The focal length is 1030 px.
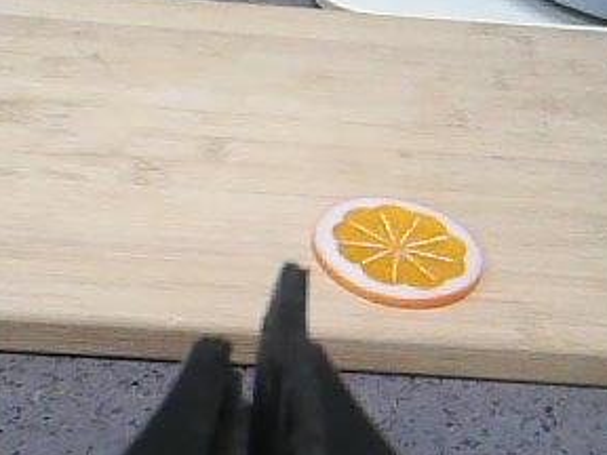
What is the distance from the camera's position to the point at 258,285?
33.8 centimetres

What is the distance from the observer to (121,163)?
386 mm

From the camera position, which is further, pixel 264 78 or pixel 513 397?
pixel 264 78

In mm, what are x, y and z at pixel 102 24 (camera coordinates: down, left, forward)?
(-95, 94, 476)

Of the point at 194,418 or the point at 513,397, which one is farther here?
the point at 513,397

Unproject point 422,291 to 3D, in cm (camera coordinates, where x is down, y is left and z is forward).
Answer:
(2.1, -3.8, 33.7)

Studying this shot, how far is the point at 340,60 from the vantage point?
0.473 metres

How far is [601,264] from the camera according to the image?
0.369 m

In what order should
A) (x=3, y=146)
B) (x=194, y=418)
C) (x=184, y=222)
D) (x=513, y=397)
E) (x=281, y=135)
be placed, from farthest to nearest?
(x=281, y=135), (x=3, y=146), (x=184, y=222), (x=513, y=397), (x=194, y=418)

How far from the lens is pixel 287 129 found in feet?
1.373

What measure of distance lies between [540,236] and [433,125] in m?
0.080

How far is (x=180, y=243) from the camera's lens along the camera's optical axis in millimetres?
351

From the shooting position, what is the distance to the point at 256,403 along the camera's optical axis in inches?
5.09

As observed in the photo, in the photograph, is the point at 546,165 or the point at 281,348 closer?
the point at 281,348

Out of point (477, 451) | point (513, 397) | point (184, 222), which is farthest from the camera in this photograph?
point (184, 222)

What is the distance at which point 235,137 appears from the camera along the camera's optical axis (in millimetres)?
408

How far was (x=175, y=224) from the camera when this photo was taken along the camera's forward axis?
0.359m

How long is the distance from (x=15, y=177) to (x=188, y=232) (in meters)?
0.069

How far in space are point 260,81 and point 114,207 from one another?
0.372 ft

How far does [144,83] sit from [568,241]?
185mm

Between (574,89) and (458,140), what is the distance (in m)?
0.082

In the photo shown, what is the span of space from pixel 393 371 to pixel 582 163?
0.143 m

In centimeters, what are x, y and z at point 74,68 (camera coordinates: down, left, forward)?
(-6.8, 9.8, 43.9)
